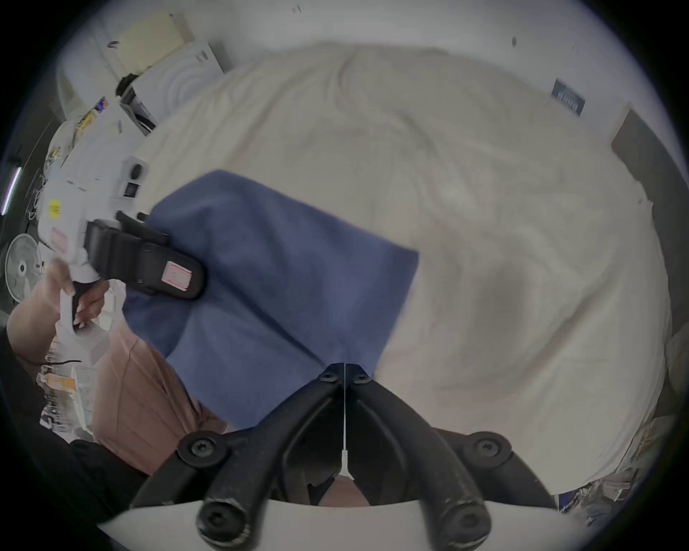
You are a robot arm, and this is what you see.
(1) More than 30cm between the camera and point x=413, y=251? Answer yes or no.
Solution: No
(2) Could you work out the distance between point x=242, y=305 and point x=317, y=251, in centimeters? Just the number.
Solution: 8.2
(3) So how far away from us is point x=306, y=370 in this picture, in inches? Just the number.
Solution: 5.5
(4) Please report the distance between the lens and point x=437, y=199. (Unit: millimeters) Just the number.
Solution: 166
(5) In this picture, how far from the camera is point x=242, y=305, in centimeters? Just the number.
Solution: 16.4
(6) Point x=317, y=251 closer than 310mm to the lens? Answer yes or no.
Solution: Yes
